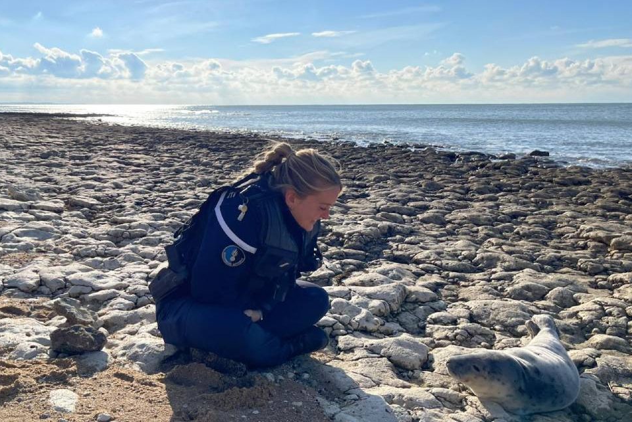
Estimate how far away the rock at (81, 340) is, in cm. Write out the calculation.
Endpoints: (50, 343), (106, 335)
Real span ≈ 36.6 cm
Span in pixels = √((106 - 50)² + (343 - 335)²) = 57 px
Focal length ≈ 560 px
Depth = focal length · real span / span in pixels = 560 · 36.6 / 57 = 359.6 cm
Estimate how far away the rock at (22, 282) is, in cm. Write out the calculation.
Endpoints: (3, 281), (40, 281)
Real span ≈ 33.0 cm
Span in pixels = 40 - 3 = 37 px
Depth = focal length · real span / span in pixels = 560 · 33.0 / 37 = 499.5 cm
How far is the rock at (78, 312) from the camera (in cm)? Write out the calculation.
Endpoints: (57, 298), (96, 327)
Real span ≈ 34.5 cm
Span in pixels = √((96 - 57)² + (327 - 298)²) = 49 px
Depth = focal length · real span / span in pixels = 560 · 34.5 / 49 = 394.3 cm
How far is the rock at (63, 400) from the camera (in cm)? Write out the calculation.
Endpoints: (48, 400), (78, 400)
Real span ≈ 16.5 cm
Span in pixels = 78 - 48 = 30 px
Depth = focal length · real span / span in pixels = 560 · 16.5 / 30 = 308.0 cm
